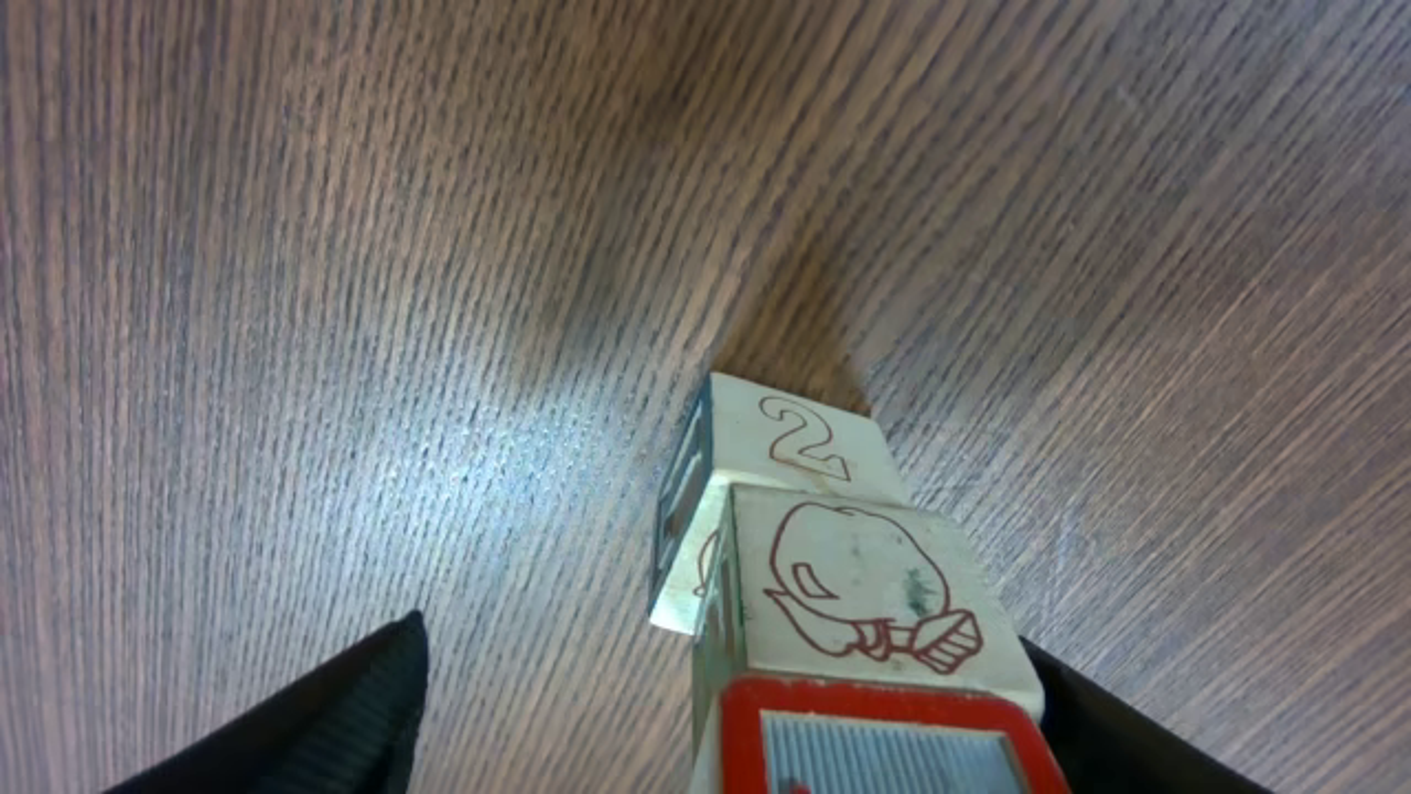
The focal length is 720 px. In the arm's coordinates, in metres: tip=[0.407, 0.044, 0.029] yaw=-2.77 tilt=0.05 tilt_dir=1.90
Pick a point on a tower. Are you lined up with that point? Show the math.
Tower: pixel (849, 576)
Going straight down, the gripper lands at: (698, 617)
Error right in the image ≈ 0.017 m
Error up in the image ≈ 0.020 m
Image right, in the arm's axes = (cos(yaw), sin(yaw)) = (cos(-2.77), sin(-2.77)) = (-0.932, -0.363)
Image up, in the arm's axes = (-sin(yaw), cos(yaw)) = (0.363, -0.932)
Move = error right * image right + error up * image up = 0.017 * (-0.932, -0.363) + 0.020 * (0.363, -0.932) = (-0.009, -0.025) m
Target = tip + move = (0.407, 0.044) + (-0.009, -0.025) = (0.398, 0.019) m
Length of the move = sqrt((-0.009)^2 + (-0.025)^2) = 0.027 m
Lined up (within 0.02 m)? 0.027 >= 0.02, so no
